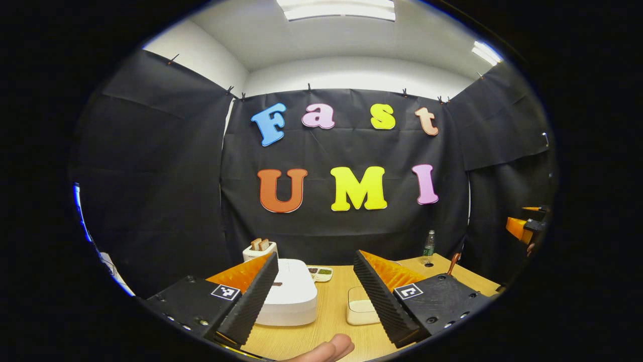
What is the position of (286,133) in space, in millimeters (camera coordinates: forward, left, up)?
(974, 223, 361)

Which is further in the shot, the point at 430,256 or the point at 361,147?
the point at 361,147

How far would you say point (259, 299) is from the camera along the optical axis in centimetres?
7.9

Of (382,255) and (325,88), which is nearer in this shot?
(382,255)

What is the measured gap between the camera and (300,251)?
2.823 feet

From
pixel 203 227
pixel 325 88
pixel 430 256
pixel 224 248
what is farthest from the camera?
pixel 325 88

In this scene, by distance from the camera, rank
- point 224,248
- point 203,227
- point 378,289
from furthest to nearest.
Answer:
point 224,248
point 203,227
point 378,289

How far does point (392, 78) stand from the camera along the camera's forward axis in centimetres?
99.7

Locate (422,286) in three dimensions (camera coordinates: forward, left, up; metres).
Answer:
(0.059, -0.058, -0.068)

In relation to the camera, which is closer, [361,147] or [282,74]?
[361,147]

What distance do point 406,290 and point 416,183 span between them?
959 millimetres

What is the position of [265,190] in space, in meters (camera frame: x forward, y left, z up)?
(0.931, 0.338, -0.051)

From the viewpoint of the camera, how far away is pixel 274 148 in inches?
38.19

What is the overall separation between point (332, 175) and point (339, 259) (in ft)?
1.871

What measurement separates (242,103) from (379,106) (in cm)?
104.2

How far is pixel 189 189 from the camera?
683mm

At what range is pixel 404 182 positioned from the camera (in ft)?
2.871

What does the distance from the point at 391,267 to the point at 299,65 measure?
5.765ft

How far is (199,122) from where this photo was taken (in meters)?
0.736

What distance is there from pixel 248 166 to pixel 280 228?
48.6cm

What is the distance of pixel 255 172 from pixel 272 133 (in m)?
0.306

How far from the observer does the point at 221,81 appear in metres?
0.892

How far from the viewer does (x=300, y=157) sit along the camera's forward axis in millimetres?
952
